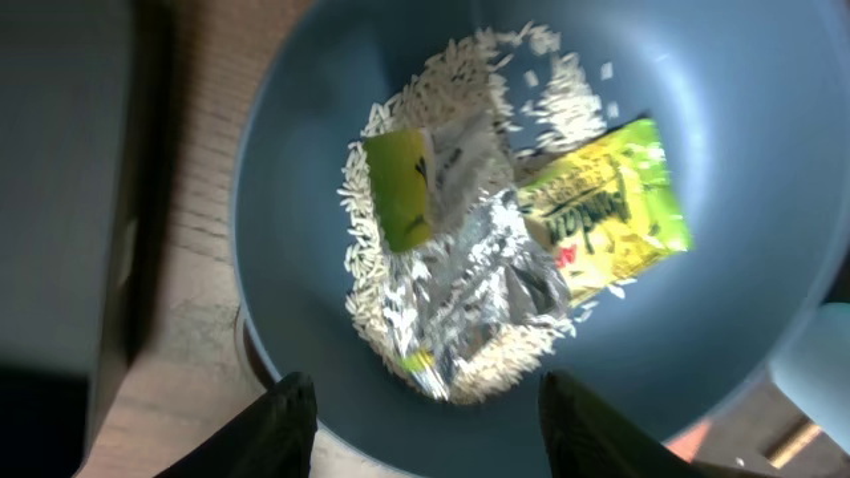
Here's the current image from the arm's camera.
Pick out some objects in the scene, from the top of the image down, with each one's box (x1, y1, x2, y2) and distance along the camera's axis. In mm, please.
- blue bowl: [232, 0, 850, 477]; 149 mm
- black plastic box: [0, 0, 170, 477]; 142 mm
- white rice: [337, 23, 606, 404]; 154 mm
- yellow snack packet: [518, 118, 692, 305]; 157 mm
- light blue cup: [770, 304, 850, 451]; 206 mm

